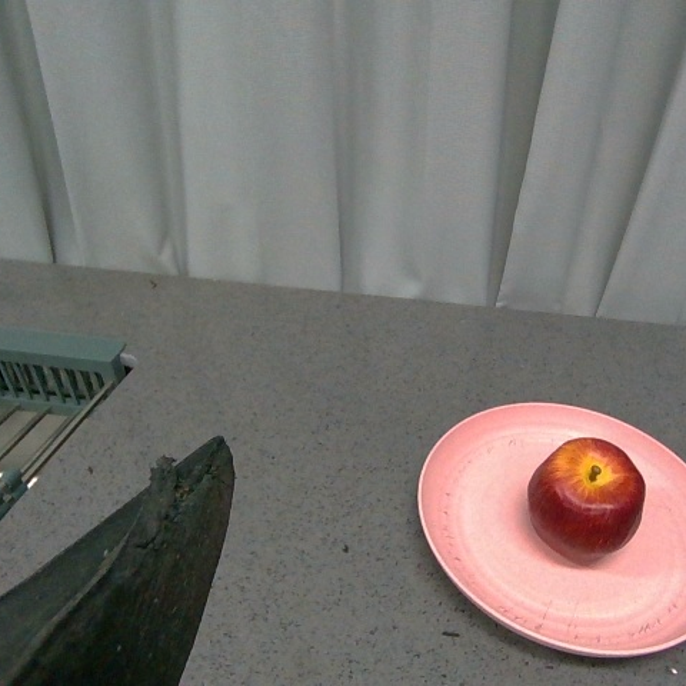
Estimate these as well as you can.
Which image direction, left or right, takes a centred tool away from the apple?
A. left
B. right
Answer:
A. left
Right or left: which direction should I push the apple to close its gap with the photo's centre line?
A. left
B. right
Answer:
A. left
